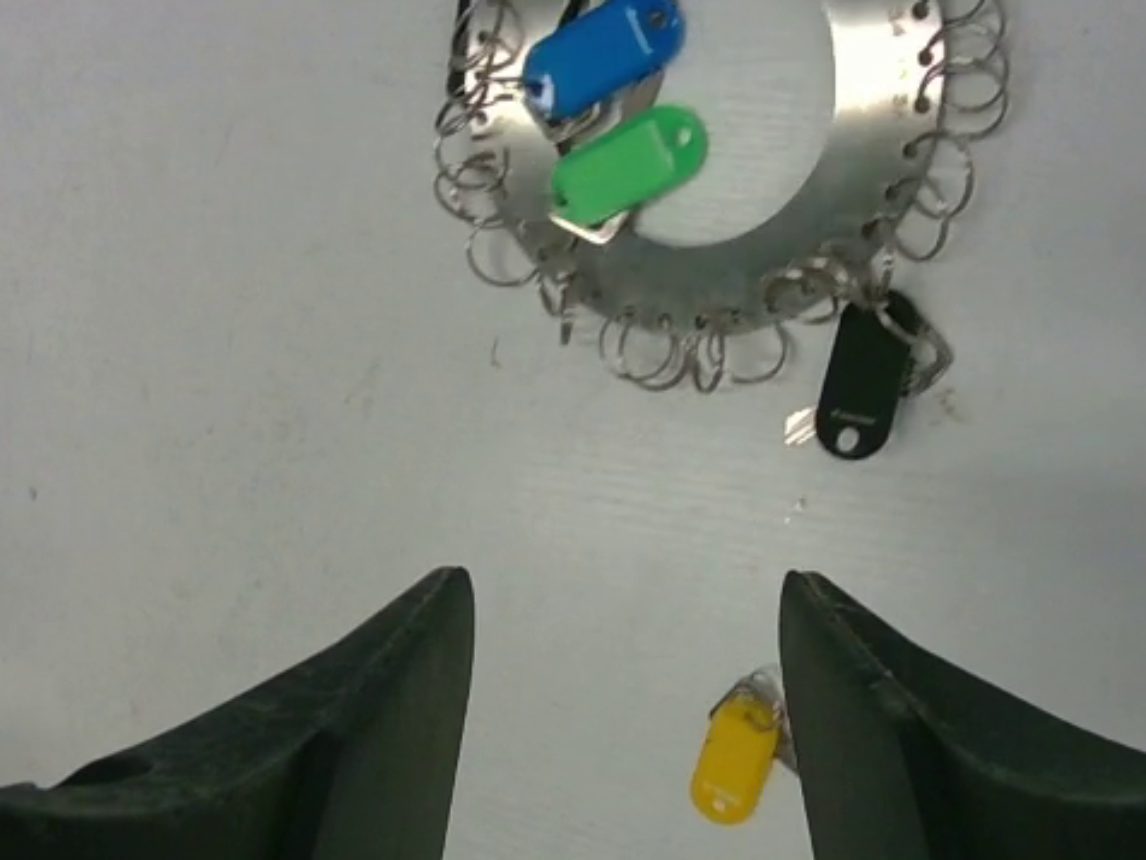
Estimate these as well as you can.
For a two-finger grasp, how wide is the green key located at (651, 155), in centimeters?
2.2cm

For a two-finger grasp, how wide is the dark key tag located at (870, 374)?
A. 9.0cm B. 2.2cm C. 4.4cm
B

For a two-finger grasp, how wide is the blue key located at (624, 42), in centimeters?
2.3cm

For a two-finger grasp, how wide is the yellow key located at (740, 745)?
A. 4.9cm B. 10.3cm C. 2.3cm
C

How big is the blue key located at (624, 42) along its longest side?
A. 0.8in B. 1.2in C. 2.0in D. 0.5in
C

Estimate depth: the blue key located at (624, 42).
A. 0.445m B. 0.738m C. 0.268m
C

